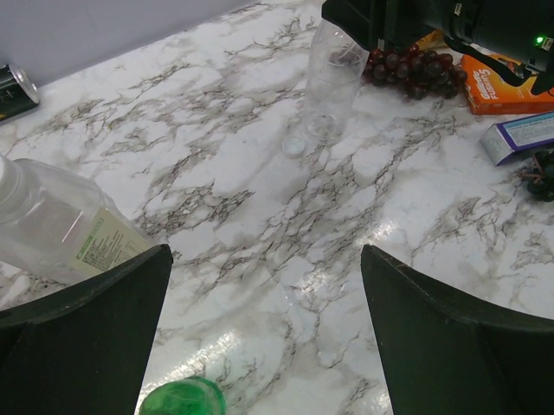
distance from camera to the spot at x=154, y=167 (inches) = 18.2
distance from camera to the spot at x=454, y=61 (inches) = 21.8
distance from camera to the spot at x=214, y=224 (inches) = 17.0
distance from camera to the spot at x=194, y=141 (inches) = 18.9
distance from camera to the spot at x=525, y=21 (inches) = 7.5
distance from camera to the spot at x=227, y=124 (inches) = 19.5
